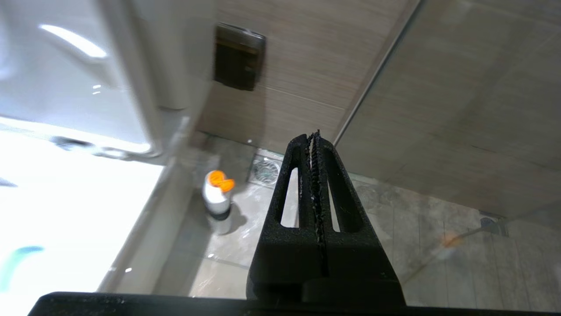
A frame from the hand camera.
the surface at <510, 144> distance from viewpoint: 63.5 centimetres.
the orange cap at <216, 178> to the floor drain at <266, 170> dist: 36.2 centimetres.
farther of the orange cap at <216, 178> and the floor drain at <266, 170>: The floor drain.
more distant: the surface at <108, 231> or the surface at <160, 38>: The surface at <108, 231>.
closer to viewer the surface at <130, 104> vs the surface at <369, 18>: The surface at <130, 104>.
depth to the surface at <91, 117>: 31.6 centimetres.
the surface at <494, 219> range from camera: 91.0 centimetres.
